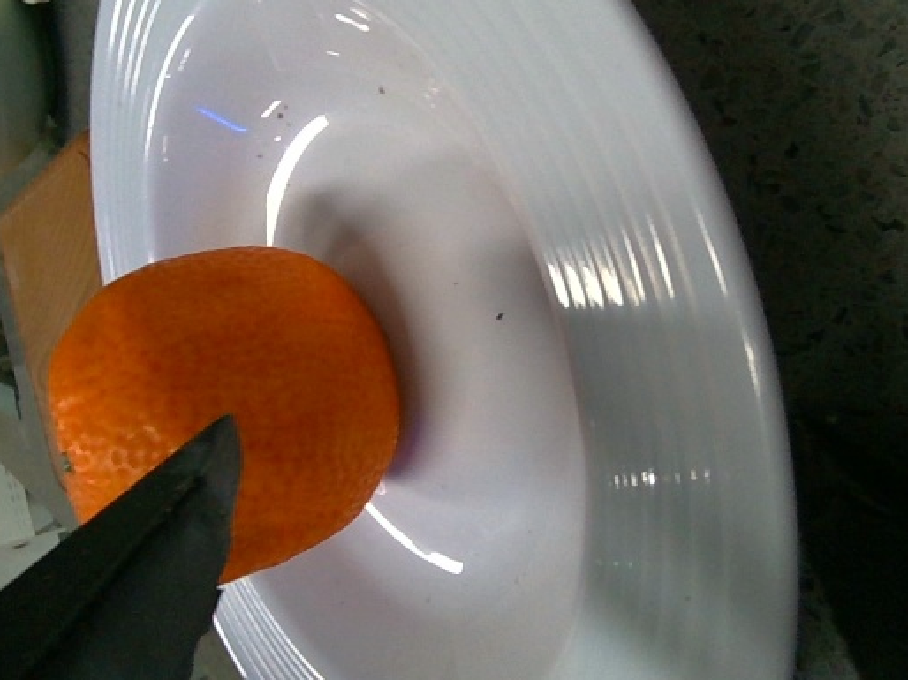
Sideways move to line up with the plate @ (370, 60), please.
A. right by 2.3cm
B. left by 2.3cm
B.
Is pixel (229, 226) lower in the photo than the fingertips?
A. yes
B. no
B.
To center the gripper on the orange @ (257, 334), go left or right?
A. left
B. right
A.
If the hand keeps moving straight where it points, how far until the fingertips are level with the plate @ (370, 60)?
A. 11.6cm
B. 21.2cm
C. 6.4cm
C.
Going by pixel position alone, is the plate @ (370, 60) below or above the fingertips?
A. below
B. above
B.
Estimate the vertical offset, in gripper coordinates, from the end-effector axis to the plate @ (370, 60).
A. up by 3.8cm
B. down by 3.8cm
A.
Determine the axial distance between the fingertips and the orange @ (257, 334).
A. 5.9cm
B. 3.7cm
B.
